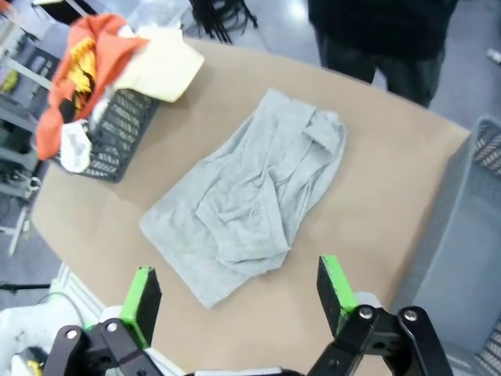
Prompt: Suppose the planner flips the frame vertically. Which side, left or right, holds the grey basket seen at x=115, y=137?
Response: left

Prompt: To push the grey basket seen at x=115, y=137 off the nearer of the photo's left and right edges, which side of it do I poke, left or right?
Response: right

